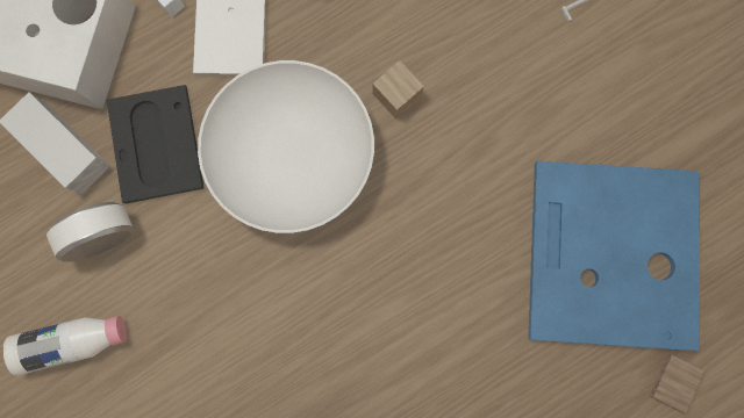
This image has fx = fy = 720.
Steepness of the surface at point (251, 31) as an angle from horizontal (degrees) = 0
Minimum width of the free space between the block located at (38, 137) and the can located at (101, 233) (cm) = 3.9
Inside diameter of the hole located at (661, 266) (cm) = 3.1
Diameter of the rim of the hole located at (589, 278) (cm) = 2.1
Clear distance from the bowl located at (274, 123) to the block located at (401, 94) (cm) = 2.7
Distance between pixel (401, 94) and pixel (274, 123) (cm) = 15.3
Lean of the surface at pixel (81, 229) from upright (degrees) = 82
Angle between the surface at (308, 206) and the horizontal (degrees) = 35
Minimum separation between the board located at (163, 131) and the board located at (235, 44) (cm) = 1.6
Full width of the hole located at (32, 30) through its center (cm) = 1.5
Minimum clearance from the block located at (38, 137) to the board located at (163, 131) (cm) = 0.9
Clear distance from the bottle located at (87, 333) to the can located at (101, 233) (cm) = 6.4
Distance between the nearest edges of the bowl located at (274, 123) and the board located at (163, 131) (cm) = 3.0
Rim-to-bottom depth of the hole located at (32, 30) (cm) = 2.0
